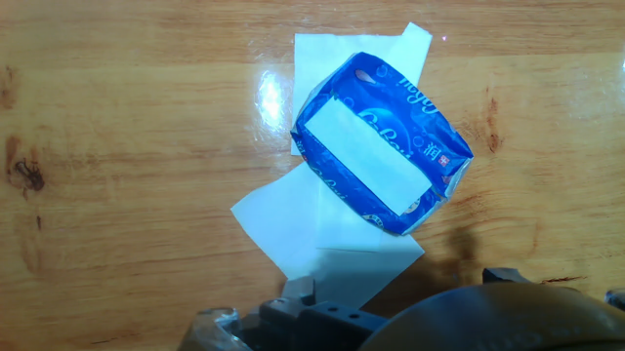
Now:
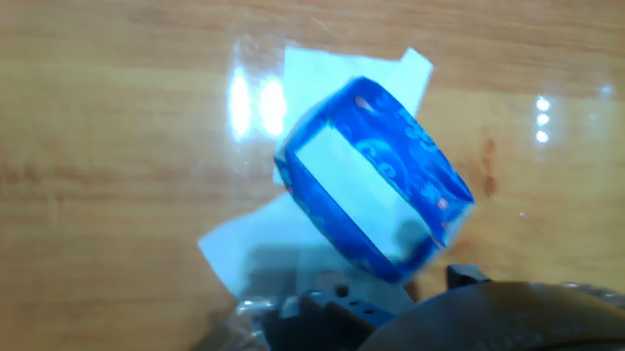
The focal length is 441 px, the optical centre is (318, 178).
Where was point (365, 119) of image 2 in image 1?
[367, 90]
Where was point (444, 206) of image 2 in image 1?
[445, 162]
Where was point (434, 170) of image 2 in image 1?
[434, 130]
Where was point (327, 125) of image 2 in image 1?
[332, 98]
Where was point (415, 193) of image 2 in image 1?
[416, 152]
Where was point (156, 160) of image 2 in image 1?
[192, 141]
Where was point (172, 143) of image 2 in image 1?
[204, 126]
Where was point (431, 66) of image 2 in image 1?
[430, 37]
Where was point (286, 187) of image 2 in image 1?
[302, 156]
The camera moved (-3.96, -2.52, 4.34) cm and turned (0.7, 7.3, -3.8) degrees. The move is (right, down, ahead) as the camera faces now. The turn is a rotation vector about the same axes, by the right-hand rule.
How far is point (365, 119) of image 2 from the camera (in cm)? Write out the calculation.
In image 1: (367, 90)
Lens distortion: small
Corrected for the turn = (367, 90) rotated by (-0.7, -7.3, 3.8) degrees = (316, 98)
Parallax in x = 316 - 365 = -49 px
Pixels from centre = 316 - 318 = -2 px
Depth = (focal length × move right - pixels from centre × move ahead) / parallax = (441 × (-3.96) - (-2) × 4.34) / (-49) = (-1746.36 - (-8.68)) / (-49) = -1737.68 / (-49) = 35.5 cm
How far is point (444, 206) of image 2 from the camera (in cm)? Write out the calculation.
In image 1: (445, 162)
Lens distortion: small
Corrected for the turn = (445, 162) rotated by (-0.7, -7.3, 3.8) degrees = (387, 174)
Parallax in x = 387 - 444 = -57 px
Pixels from centre = 387 - 318 = 69 px
Depth = (focal length × move right - pixels from centre × move ahead) / parallax = (441 × (-3.96) - 69 × 4.34) / (-57) = (-1746.36 - 299.46) / (-57) = -2045.82 / (-57) = 35.9 cm
